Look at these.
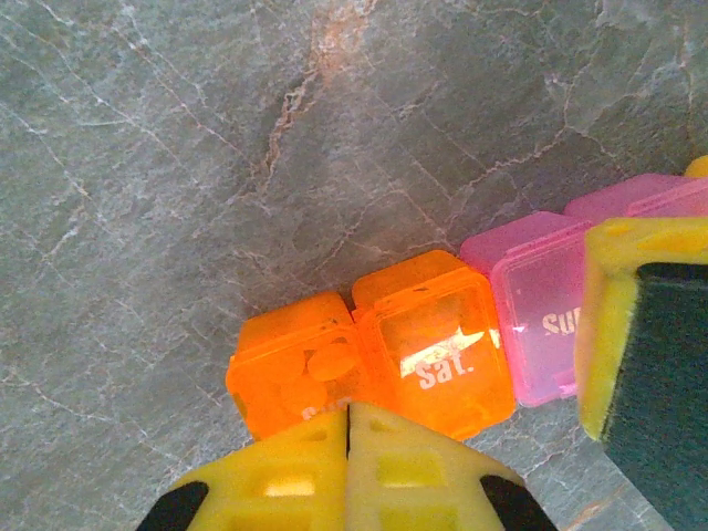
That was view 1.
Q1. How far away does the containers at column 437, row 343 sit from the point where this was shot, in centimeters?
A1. 9.3 cm.

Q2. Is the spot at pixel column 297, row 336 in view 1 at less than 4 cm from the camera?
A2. No.

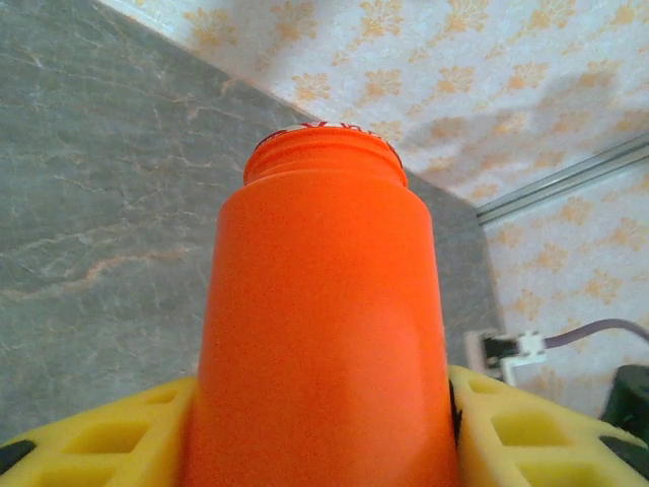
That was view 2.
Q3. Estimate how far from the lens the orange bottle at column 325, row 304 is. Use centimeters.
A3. 6.7 cm.

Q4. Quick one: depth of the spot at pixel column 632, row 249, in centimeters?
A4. 63.3 cm.

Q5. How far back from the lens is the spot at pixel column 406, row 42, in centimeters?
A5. 46.7 cm.

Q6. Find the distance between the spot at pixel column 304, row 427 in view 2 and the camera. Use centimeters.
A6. 6.0 cm.

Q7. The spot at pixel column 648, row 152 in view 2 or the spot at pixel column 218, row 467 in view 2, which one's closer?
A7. The spot at pixel column 218, row 467 in view 2.

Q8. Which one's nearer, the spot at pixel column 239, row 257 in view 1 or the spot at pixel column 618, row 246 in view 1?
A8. The spot at pixel column 618, row 246 in view 1.

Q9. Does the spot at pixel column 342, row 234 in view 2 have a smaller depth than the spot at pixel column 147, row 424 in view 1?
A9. Yes.

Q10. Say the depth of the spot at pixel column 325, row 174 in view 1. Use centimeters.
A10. 10.0 cm.

